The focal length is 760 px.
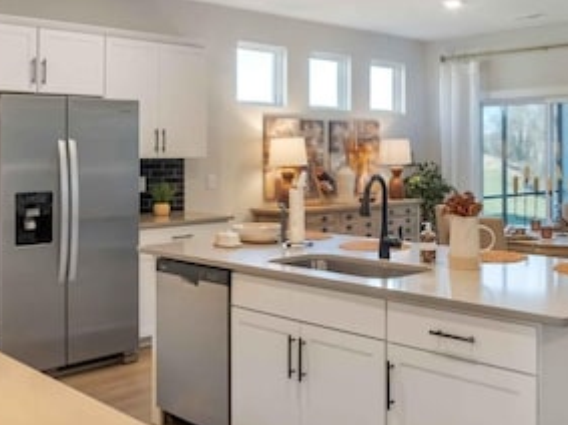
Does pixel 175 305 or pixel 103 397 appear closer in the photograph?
pixel 175 305

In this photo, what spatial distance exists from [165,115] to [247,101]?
3.38ft

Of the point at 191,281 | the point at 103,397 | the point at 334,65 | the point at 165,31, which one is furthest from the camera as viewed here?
the point at 334,65

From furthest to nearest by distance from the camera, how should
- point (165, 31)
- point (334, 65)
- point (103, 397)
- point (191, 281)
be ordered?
1. point (334, 65)
2. point (165, 31)
3. point (103, 397)
4. point (191, 281)

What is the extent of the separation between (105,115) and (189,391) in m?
2.02

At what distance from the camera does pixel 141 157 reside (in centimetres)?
539

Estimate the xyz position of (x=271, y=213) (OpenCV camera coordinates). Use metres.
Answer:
(-0.09, 0.01, 6.19)

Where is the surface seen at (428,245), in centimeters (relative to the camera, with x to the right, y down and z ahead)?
(63, 14, 326)

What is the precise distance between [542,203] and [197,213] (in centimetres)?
362

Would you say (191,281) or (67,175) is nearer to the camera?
(191,281)

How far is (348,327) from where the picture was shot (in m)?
2.68

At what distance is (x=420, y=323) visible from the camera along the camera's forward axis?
7.98 ft

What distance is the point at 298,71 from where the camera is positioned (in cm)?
667

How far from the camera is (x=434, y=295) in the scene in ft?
7.75

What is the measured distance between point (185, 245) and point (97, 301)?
4.03 ft

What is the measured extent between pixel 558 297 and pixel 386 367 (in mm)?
631

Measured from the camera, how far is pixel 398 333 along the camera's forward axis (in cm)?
251

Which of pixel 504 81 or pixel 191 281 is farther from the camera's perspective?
pixel 504 81

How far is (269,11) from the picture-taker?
627 centimetres

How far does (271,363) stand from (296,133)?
3738 millimetres

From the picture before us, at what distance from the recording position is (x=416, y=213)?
710 cm

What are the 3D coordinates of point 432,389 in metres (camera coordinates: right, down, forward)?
(0.48, 0.57, 2.40)

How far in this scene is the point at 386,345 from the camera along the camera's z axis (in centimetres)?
255
